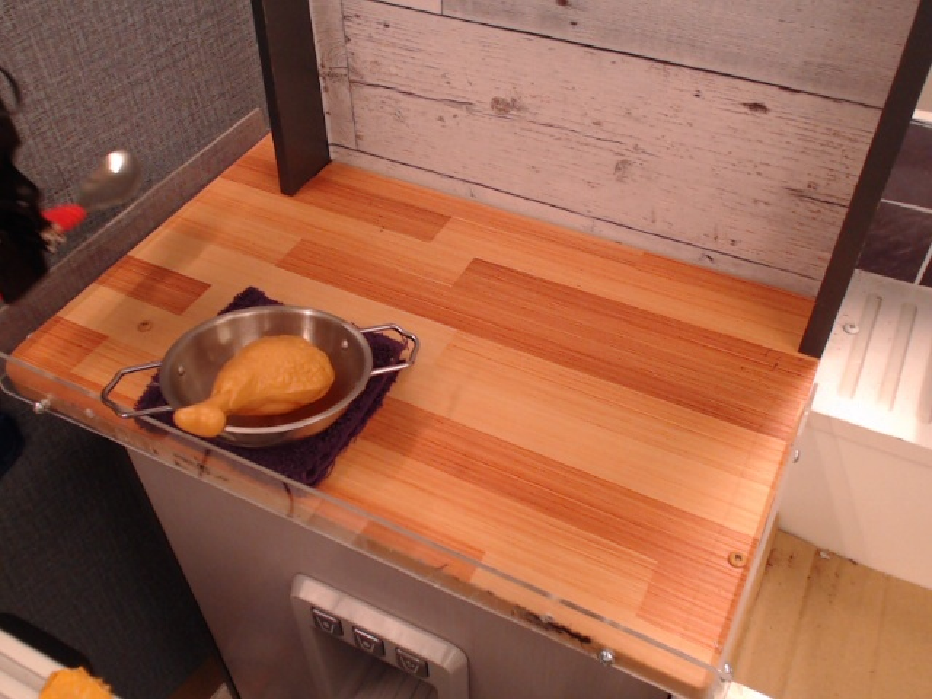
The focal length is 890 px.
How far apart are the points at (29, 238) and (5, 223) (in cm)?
1.3
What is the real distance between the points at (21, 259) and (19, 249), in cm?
0.5
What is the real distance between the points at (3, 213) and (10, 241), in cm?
1.4
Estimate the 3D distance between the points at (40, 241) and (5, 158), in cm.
4.2
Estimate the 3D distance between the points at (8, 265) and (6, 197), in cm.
4.2
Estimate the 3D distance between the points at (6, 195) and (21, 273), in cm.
5.7
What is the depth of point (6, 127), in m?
0.407
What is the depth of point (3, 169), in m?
0.398
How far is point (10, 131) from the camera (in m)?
0.410
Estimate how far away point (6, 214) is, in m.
0.402
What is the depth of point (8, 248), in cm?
40.8
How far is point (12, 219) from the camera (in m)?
0.402
